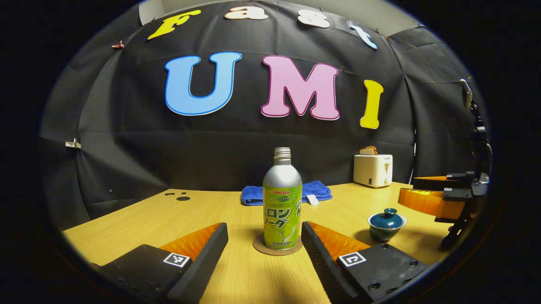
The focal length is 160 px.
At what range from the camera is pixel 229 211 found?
0.400 m

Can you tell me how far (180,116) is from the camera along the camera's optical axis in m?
0.482

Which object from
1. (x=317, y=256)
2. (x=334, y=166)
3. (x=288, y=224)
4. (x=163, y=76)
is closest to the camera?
(x=317, y=256)

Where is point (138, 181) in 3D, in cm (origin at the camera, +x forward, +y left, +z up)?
(46.5, 56.6, -14.0)

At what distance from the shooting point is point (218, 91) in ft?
1.600

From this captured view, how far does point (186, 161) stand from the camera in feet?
1.723

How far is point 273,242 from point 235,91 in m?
0.527

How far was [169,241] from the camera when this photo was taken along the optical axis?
0.656ft

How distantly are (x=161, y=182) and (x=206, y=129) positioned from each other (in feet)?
1.098

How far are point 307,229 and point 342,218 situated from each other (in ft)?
0.893

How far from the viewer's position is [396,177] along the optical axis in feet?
2.254

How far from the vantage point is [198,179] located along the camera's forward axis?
0.552 meters

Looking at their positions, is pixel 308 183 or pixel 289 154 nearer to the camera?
pixel 289 154

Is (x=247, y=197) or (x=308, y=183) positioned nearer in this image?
(x=247, y=197)

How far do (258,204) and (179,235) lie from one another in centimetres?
27.3

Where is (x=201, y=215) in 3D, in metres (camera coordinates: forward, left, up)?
(0.350, 0.185, -0.194)

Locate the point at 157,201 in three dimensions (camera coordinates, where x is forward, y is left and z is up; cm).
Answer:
(41.3, 40.3, -19.9)

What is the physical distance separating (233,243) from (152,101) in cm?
62.3

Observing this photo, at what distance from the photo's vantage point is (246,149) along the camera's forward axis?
1.838 ft

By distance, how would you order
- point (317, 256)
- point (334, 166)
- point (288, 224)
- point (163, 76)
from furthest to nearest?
point (334, 166)
point (163, 76)
point (288, 224)
point (317, 256)

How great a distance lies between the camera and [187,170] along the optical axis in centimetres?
53.5

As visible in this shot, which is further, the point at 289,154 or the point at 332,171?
the point at 332,171

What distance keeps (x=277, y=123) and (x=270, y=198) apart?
408 mm
